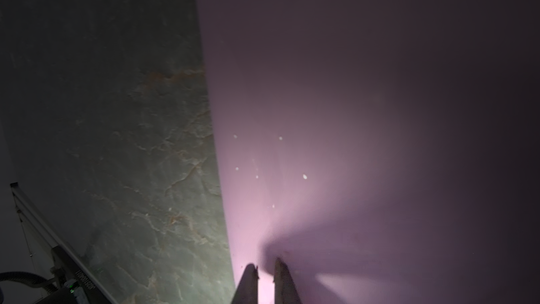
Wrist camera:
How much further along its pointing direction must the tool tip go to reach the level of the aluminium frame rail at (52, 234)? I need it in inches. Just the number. 8.0
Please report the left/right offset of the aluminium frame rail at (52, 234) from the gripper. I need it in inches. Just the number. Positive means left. +13.2
